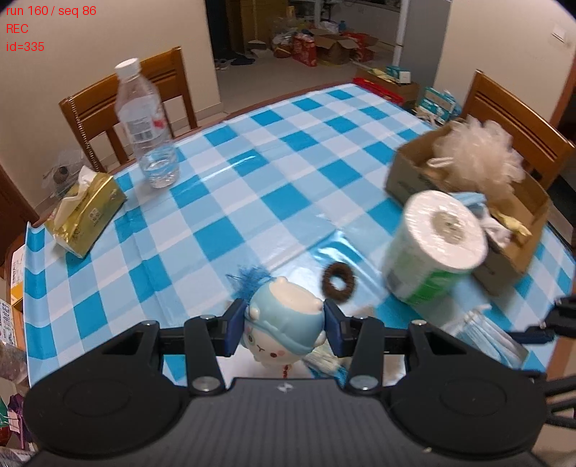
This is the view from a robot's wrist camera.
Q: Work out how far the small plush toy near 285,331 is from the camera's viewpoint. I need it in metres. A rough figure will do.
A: Approximately 0.13 meters
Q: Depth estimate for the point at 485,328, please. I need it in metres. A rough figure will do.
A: Approximately 0.18 meters
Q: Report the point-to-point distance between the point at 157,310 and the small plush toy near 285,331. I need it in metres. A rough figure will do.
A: Approximately 0.24 meters
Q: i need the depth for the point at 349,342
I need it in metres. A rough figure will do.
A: Approximately 0.10 meters
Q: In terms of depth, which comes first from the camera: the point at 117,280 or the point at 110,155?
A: The point at 117,280
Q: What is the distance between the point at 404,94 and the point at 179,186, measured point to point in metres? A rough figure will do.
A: Approximately 1.79 meters
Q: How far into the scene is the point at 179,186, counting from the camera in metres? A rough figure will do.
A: Approximately 0.42 meters
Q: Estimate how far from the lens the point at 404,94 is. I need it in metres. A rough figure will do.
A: Approximately 1.54 meters
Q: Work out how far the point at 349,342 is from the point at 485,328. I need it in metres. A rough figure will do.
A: Approximately 0.17 meters
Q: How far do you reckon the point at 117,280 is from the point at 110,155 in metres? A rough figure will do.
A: Approximately 1.88 meters
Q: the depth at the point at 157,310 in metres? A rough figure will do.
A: Approximately 0.30 meters
